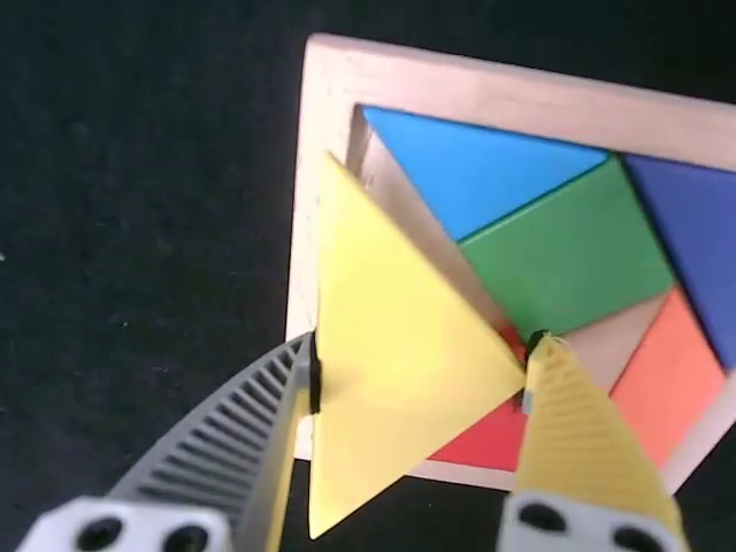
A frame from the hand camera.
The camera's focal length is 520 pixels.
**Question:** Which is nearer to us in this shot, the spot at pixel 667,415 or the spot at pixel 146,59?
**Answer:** spot at pixel 146,59

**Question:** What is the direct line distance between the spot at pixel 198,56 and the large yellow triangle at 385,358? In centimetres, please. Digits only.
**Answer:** 7.3

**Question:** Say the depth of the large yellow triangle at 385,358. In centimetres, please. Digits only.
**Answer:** 11.4

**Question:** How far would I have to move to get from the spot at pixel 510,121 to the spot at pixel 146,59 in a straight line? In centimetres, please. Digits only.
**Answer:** 7.3

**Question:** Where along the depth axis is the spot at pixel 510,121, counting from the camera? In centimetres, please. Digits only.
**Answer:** 10.2

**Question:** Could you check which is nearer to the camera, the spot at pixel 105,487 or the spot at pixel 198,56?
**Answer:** spot at pixel 198,56

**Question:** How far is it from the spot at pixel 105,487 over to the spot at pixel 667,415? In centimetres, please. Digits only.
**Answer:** 18.5

